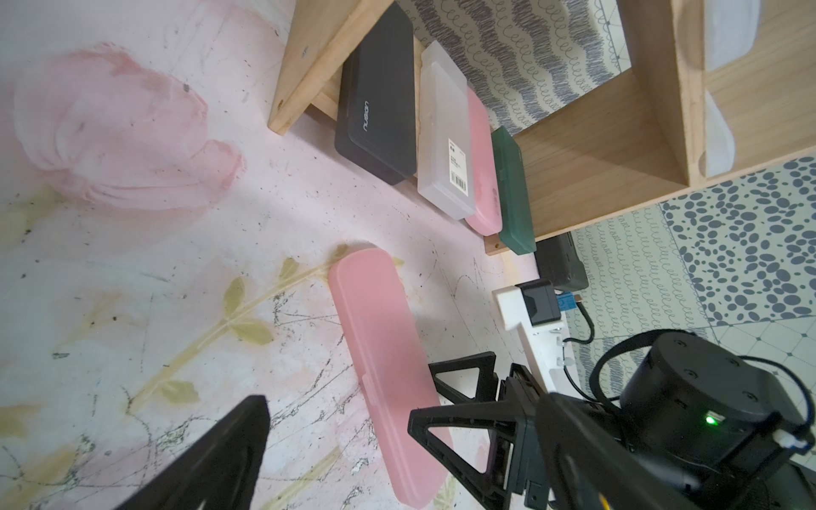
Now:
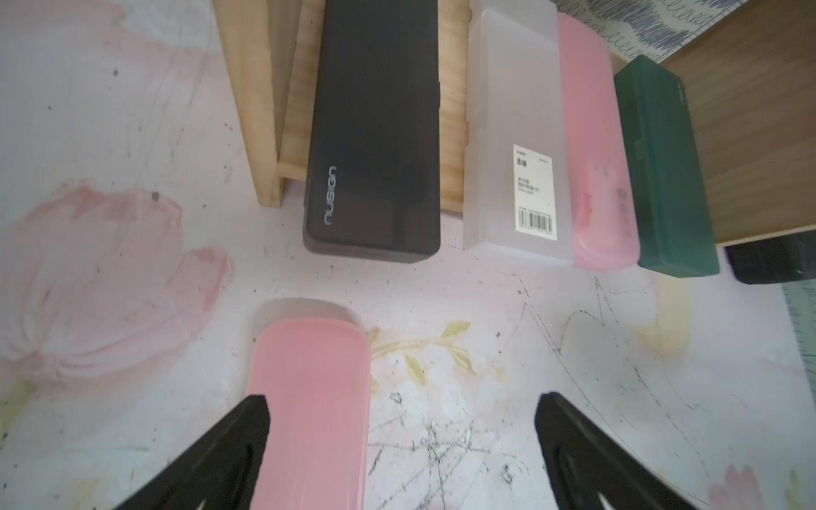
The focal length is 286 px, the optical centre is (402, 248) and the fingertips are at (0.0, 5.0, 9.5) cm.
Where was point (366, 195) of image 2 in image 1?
[383, 126]
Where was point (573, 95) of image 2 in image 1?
[473, 130]
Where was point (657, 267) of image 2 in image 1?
[509, 240]
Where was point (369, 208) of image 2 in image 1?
[383, 134]
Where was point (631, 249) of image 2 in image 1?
[498, 222]
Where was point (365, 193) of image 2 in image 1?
[383, 124]
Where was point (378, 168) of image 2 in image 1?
[388, 115]
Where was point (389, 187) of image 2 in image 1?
[393, 128]
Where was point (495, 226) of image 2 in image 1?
[441, 175]
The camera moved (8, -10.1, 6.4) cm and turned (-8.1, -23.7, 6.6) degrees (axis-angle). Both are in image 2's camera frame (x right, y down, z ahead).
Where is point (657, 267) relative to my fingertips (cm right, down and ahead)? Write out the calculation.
In image 1: (509, 240)
Lens distortion: small
With the camera's turn undone = (509, 240) rotated by (8.1, 23.7, -6.6) degrees = (679, 165)
Parallax in y = 165 - 267 = -102 px
Pixels from centre = 165 - 248 = -83 px
Depth = (focal length * move down - pixels from centre * move ahead) / parallax = (286 * (-10.1) - (-83) * 6.4) / (-102) = (-2888.6 - (-531.2)) / (-102) = -2357.4 / (-102) = 23.1 cm
Right of the camera = (x - centre x) * depth / focal length = (657 - 402) * 23.1 / 286 = 20.6 cm
Down from the camera = (y - centre y) * depth / focal length = (267 - 248) * 23.1 / 286 = 1.5 cm
From the fingertips = (right, down, depth) - fingertips = (20.6, 1.5, 23.1) - (0.0, 5.0, 9.5) = (20.6, -3.5, 13.6) cm
Is that point where the fingertips would close? no
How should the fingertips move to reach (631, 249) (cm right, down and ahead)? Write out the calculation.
In image 1: (498, 222)
Lens distortion: small
With the camera's turn undone = (498, 222) rotated by (8.1, 23.7, -6.6) degrees = (660, 144)
Parallax in y = 144 - 249 = -105 px
Pixels from centre = 144 - 248 = -104 px
Depth = (focal length * move down - pixels from centre * move ahead) / parallax = (286 * (-10.1) - (-104) * 6.4) / (-105) = (-2888.6 - (-665.6)) / (-105) = -2223 / (-105) = 21.2 cm
Right of the camera = (x - centre x) * depth / focal length = (631 - 402) * 21.2 / 286 = 17.0 cm
Down from the camera = (y - centre y) * depth / focal length = (249 - 248) * 21.2 / 286 = 0.1 cm
From the fingertips = (right, down, depth) - fingertips = (17.0, 0.1, 21.2) - (0.0, 5.0, 9.5) = (17.0, -4.9, 11.7) cm
Is that point where the fingertips would close? no
